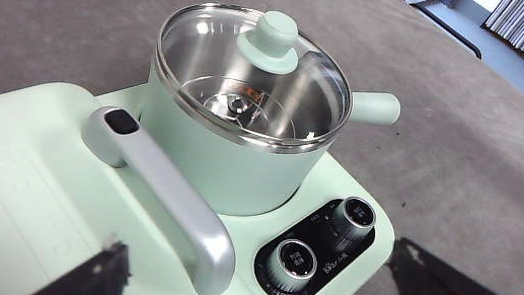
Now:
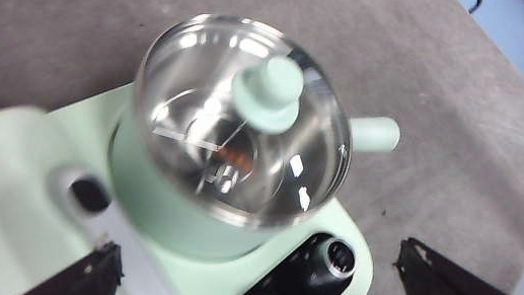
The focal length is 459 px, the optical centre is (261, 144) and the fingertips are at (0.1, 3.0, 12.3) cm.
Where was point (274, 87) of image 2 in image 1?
[273, 31]
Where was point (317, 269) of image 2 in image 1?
[338, 226]
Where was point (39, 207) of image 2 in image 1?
[78, 146]
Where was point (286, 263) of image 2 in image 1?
[307, 221]
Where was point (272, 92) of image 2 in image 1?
[271, 35]
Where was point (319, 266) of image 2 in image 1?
[340, 224]
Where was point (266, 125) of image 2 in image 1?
[269, 67]
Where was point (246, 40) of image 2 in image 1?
[246, 25]
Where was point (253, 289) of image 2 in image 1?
[277, 238]
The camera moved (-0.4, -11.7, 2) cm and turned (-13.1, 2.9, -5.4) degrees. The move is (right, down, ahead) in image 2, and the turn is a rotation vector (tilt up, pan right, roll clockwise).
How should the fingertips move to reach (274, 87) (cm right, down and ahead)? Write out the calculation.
In image 1: (273, 31)
Lens distortion: small
With the camera's turn undone = (273, 31) rotated by (13.1, -2.9, 5.4) degrees = (266, -88)
Parallax in y = -88 - 87 = -175 px
Pixels from centre = -88 - 144 = -232 px
Depth = (focal length * move down - pixels from centre * move ahead) / parallax = (459 * (-11.7) - (-232) * 2) / (-175) = (-5370.3 - (-464)) / (-175) = -4906.3 / (-175) = 28.0 cm
Right of the camera = (x - centre x) * depth / focal length = (274 - 261) * 28.0 / 459 = 0.8 cm
Down from the camera = (y - centre y) * depth / focal length = (87 - 144) * 28.0 / 459 = -3.5 cm
Offset = (right, down, depth) - fingertips = (0.8, -3.5, 28.0) - (0.1, 3.0, 12.3) = (0.7, -6.5, 15.7) cm
If I closed now, would that point be between the fingertips? no
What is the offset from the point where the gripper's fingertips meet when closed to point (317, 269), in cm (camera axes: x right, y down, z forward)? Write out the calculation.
In image 1: (338, 226)
Lens distortion: small
With the camera's turn undone = (338, 226) rotated by (13.1, -2.9, 5.4) degrees = (310, 126)
Parallax in y = 126 - 269 = -143 px
Pixels from centre = 126 - 144 = -18 px
Depth = (focal length * move down - pixels from centre * move ahead) / parallax = (459 * (-11.7) - (-18) * 2) / (-143) = (-5370.3 - (-36)) / (-143) = -5334.3 / (-143) = 37.3 cm
Right of the camera = (x - centre x) * depth / focal length = (317 - 261) * 37.3 / 459 = 4.6 cm
Down from the camera = (y - centre y) * depth / focal length = (269 - 144) * 37.3 / 459 = 10.2 cm
Offset = (right, down, depth) - fingertips = (4.6, 10.2, 37.3) - (0.1, 3.0, 12.3) = (4.5, 7.2, 25.0) cm
If I closed now, would that point be between the fingertips? no
